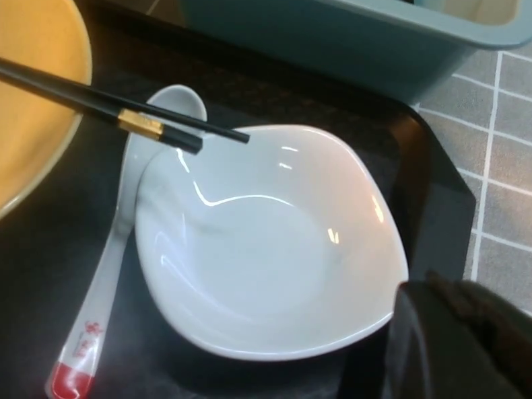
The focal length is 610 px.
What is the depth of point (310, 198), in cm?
33.0
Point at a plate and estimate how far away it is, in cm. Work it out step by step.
Position in the image: (270, 244)
Edge pixels: (145, 280), (389, 210)
Apparent size = sqrt((389 - 145)**2 + (280 - 210)**2) = 254 px
True size ~ 12.6 cm
Distance from the camera = focal length * true size / apparent size = 610 * 12.6 / 254 = 30.3 cm
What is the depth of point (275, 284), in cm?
30.9
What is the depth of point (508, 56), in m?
0.43
